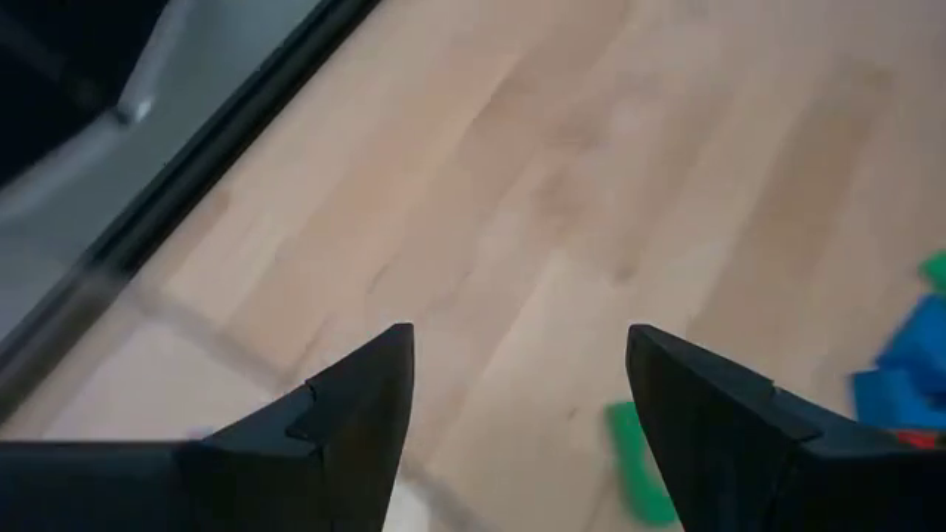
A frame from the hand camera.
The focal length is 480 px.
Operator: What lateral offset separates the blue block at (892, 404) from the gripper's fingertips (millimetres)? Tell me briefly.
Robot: About 211 mm to the right, I think.
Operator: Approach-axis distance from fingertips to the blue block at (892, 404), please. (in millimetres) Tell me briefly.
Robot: About 117 mm along the axis.
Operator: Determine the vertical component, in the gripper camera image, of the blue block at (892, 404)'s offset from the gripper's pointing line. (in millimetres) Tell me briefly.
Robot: I'd say 97 mm down.
